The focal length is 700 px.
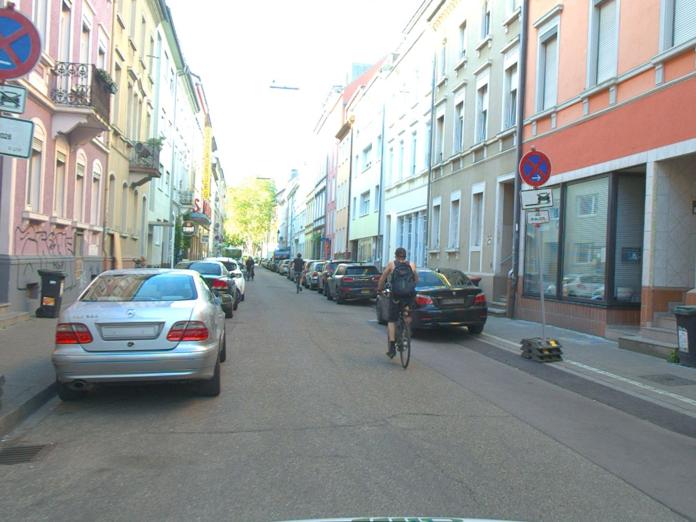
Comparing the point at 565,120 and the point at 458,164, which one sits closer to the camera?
the point at 565,120

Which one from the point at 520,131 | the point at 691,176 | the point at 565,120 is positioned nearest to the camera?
the point at 691,176

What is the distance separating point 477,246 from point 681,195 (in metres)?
10.1

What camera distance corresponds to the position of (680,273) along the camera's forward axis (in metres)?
13.1

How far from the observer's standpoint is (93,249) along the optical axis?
21.0 meters

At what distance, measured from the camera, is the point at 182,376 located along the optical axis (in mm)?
7099

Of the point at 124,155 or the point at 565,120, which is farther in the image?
the point at 124,155

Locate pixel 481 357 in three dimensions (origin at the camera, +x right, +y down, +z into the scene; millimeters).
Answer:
(2450, 1688, 12789)

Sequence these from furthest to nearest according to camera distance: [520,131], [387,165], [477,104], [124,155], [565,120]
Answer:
[387,165] → [124,155] → [477,104] → [520,131] → [565,120]

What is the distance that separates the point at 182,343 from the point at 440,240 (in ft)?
69.2

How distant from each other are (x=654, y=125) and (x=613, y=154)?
1524 millimetres

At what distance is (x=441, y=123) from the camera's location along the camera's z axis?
1124 inches

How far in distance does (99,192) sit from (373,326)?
32.1ft

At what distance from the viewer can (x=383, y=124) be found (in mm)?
38663

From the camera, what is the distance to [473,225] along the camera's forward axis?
925 inches

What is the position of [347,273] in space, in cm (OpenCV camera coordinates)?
(-1, 44, 2607)

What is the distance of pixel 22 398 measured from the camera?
7.06m

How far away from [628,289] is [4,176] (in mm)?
12625

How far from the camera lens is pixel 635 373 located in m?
10.4

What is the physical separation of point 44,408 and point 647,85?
11796 millimetres

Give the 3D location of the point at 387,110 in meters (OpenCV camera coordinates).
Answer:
(2.19, -7.92, 38.62)

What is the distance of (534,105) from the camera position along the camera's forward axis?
18.7 metres

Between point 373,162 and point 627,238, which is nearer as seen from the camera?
point 627,238
